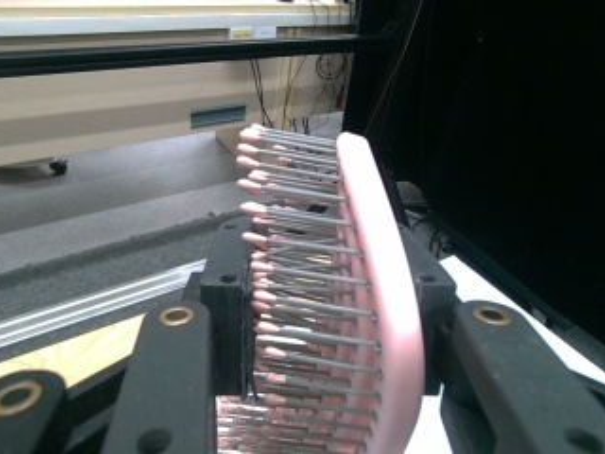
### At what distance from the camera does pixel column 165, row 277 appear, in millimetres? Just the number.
1330

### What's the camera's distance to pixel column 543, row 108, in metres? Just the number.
1.152

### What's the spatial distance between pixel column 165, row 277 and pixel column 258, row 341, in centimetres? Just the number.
132.6

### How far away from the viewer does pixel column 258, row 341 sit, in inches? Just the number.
3.5

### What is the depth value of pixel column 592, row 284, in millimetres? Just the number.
1166

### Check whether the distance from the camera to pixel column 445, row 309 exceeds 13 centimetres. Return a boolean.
False

